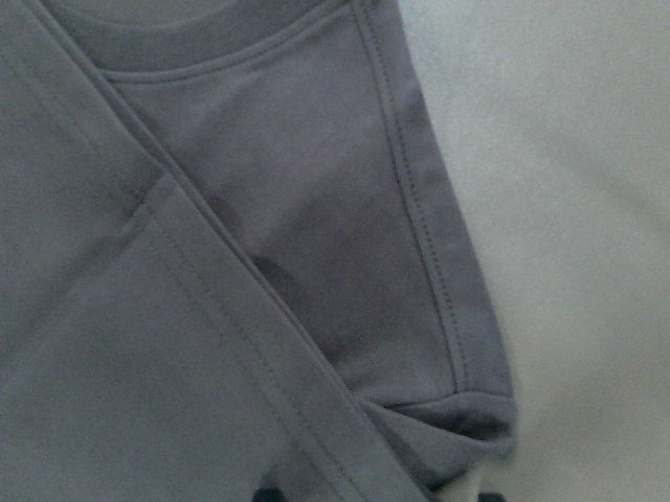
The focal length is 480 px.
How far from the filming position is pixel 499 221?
0.473 ft

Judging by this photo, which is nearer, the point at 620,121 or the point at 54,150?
the point at 620,121

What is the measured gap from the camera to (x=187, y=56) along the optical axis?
16.3cm

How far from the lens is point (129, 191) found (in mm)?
164

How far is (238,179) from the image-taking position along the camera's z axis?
158mm

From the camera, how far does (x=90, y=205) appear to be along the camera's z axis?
16.7cm

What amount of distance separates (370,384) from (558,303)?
6.0 centimetres

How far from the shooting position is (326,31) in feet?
0.510

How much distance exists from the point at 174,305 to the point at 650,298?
0.144 meters

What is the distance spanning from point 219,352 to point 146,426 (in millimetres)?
35

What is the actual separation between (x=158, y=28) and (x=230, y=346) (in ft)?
0.362

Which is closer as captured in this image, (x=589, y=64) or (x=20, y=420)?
(x=589, y=64)

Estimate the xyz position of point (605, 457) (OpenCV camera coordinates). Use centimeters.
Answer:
(7.6, 5.9, 13.7)

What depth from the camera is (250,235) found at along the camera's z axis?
15.7 centimetres

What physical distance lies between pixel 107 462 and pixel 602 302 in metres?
0.163

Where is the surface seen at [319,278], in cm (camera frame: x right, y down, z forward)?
(-0.5, 0.9, 15.2)

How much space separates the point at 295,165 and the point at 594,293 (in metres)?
0.097

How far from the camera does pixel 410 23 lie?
0.496 ft

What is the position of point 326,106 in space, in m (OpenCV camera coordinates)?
(-0.003, -0.046, 0.154)

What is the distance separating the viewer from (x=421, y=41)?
0.493ft

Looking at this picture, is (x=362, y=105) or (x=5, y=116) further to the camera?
(x=5, y=116)
